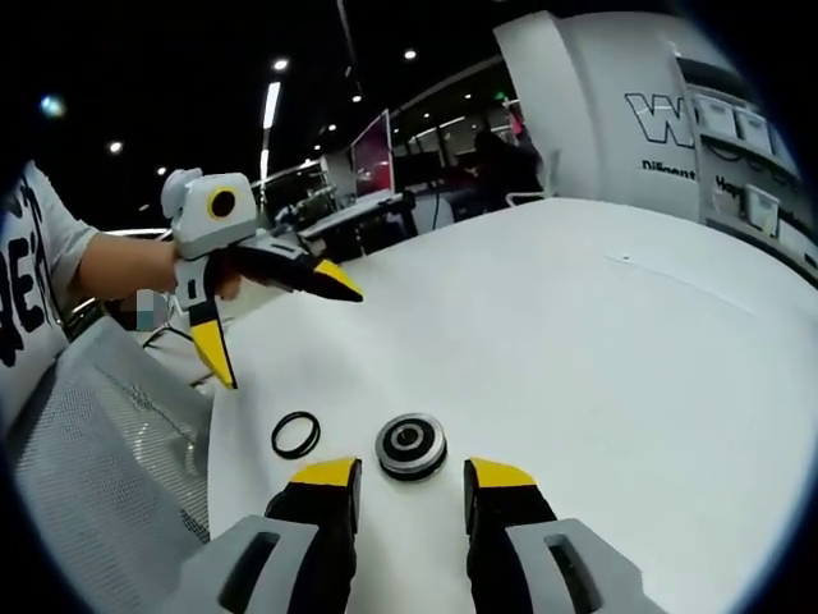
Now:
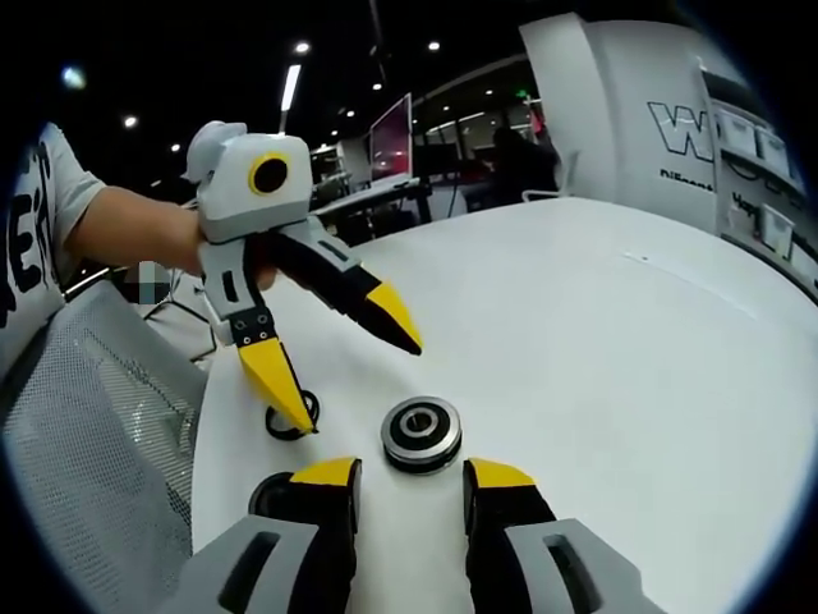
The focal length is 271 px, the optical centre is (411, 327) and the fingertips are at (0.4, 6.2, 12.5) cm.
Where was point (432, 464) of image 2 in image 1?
[421, 472]
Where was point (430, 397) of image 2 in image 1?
[416, 413]
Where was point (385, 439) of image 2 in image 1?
[379, 454]
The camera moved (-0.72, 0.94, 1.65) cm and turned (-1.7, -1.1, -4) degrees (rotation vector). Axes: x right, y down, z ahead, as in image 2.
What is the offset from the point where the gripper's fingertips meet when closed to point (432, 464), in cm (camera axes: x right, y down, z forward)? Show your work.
Same point in image 1: (421, 472)
Lens distortion: too large to triangulate
Estimated depth ≈ 12.2 cm
Right of the camera ≈ 1.1 cm
Down from the camera ≈ 6.8 cm
From the fingertips = (right, down, depth) − fingertips = (1.1, 6.8, 12.2) − (0.4, 6.2, 12.5) = (0.7, 0.6, -0.3) cm
Would closing now pinch that exact spot? yes
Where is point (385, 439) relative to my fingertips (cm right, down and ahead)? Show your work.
Same point in image 1: (379, 454)
Lens distortion: small
With the camera's turn undone = (379, 454) rotated by (1.7, 1.1, 4) degrees = (376, 442)
Parallax in x = 376 − 385 = -9 px, too small to triangulate
Estimated depth ≈ 13.1 cm
Right of the camera ≈ -1.3 cm
Down from the camera ≈ 5.8 cm
From the fingertips = (right, down, depth) − fingertips = (-1.3, 5.8, 13.1) − (0.4, 6.2, 12.5) = (-1.7, -0.4, 0.6) cm
Would closing now pinch that exact spot? maybe
